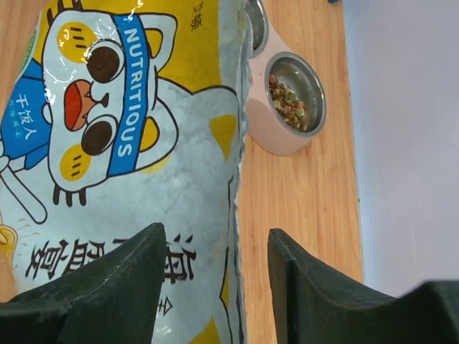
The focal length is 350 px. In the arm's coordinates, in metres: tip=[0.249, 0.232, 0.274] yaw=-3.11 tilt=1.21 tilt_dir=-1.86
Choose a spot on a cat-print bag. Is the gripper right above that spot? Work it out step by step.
Cat-print bag: at (117, 153)
Spot straight below the gripper: (188, 237)
Offset right in the picture: about -0.023 m
Offset up in the picture: about 0.048 m
Picture right, in the arm's axes = (cos(yaw), sin(yaw)) = (cos(-3.11), sin(-3.11)) = (-1.000, -0.032)
Picture up, in the arm's axes = (-sin(yaw), cos(yaw)) = (0.032, -1.000)
Move = offset right * picture right + offset up * picture up = -0.023 * (-1.000, -0.032) + 0.048 * (0.032, -1.000) = (0.025, -0.047) m
New position = tip + move = (0.249, 0.232) + (0.025, -0.047) = (0.274, 0.185) m
Distance to move = sqrt(0.025^2 + (-0.047)^2) = 0.053 m
Lined up (within 0.02 m)? 0.053 >= 0.02, so no
